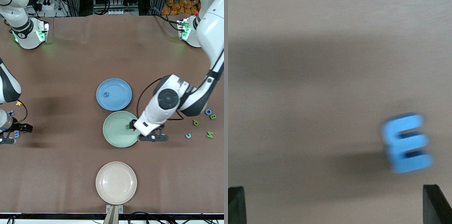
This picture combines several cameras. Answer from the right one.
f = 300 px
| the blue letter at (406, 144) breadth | 2.8 cm |
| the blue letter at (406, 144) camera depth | 19.5 cm |
